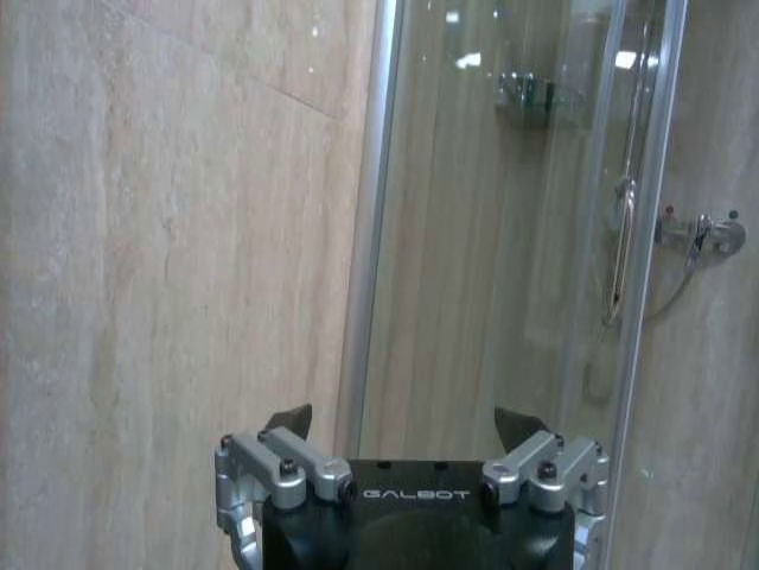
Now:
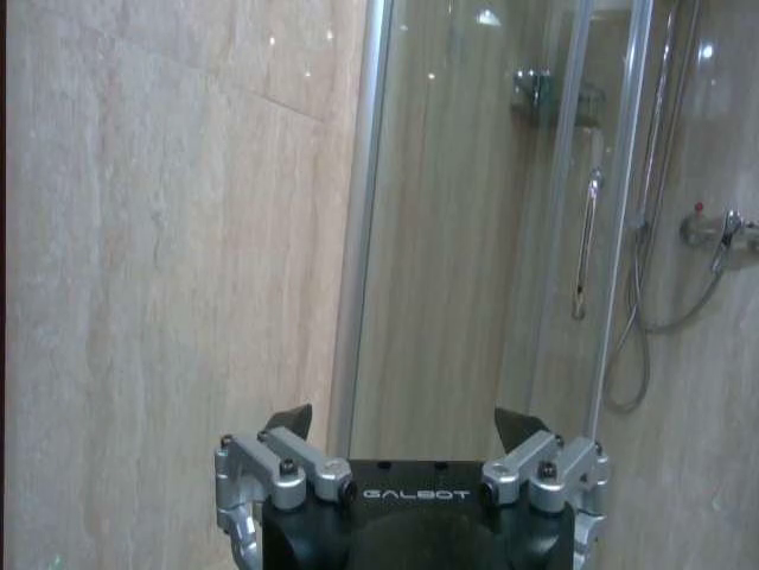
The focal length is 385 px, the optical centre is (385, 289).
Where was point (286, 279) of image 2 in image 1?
[298, 288]
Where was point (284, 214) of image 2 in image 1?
[297, 218]
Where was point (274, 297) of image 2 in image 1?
[287, 308]
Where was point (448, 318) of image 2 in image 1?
[469, 327]
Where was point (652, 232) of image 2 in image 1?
[629, 233]
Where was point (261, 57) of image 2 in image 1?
[277, 46]
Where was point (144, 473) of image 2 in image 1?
[152, 514]
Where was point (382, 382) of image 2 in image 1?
[395, 393]
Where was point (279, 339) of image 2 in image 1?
[291, 352]
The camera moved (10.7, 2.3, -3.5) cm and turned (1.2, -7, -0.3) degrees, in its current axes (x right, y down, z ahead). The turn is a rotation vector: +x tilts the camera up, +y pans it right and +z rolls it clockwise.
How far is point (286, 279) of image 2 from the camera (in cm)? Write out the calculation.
Same point in image 1: (298, 288)
Lens distortion: small
With the camera's turn undone = (298, 288) rotated by (-1.2, 7, 0.3) degrees = (346, 296)
Disparity in x = 346 - 286 = 60 px
Pixels from centre = 346 - 385 = -39 px
Depth = (focal length × move right - pixels from centre × move ahead) / disparity = (385 × 10.7 - (-39) × (-3.5)) / 60 = (4119.5 - 136.5) / 60 = 3983 / 60 = 66.4 cm
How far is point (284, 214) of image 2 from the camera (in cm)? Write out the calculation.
Same point in image 1: (297, 218)
Lens distortion: small, but non-square pixels can throw off triangulation
Depth ≈ 64.1 cm
